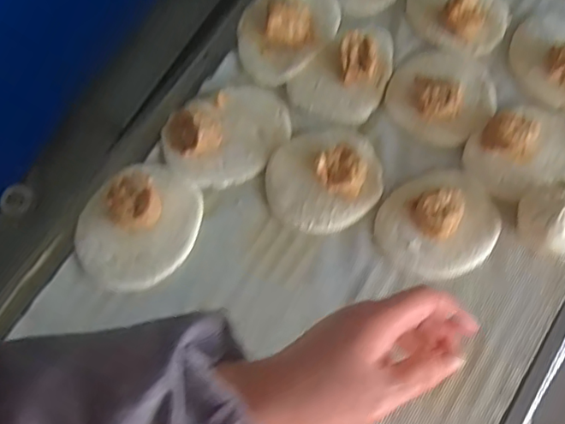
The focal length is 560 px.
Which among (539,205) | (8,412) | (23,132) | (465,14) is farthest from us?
(23,132)

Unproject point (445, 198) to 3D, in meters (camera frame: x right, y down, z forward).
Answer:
(0.133, -0.011, 0.439)

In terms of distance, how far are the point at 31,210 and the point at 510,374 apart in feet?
1.60

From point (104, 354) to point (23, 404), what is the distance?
0.04m

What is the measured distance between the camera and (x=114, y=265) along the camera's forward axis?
483 millimetres

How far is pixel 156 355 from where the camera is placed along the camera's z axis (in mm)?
290

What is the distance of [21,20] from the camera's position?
0.76 m

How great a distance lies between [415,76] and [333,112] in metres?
0.08

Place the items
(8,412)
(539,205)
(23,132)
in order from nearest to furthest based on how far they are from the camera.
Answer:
(8,412) < (539,205) < (23,132)

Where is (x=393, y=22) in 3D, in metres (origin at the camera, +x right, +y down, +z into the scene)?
(0.105, -0.175, 0.515)

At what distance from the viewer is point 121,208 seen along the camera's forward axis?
46.9cm

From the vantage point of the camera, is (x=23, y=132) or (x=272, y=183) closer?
(x=272, y=183)

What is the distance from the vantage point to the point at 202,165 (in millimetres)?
497

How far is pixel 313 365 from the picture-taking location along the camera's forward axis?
29.6cm

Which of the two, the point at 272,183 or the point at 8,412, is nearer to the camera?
the point at 8,412

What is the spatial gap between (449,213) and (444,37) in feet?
0.57

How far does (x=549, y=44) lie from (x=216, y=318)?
38.9 cm

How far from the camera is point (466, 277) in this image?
450 mm

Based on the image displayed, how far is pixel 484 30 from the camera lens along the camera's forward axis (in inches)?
19.45

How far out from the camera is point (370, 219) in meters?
0.47

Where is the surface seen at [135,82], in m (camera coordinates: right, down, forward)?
(-0.152, -0.138, 0.642)

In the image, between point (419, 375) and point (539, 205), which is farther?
point (539, 205)

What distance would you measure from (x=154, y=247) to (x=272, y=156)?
12.4cm
